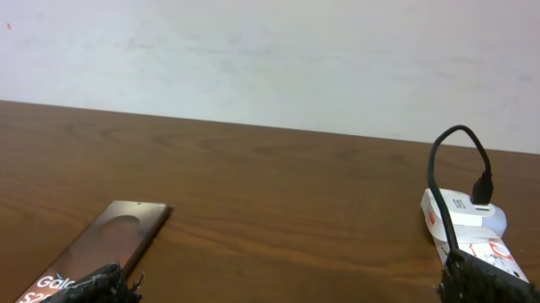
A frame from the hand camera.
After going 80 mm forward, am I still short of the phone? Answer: yes
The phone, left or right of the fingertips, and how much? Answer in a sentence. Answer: It's 172 mm to the left.
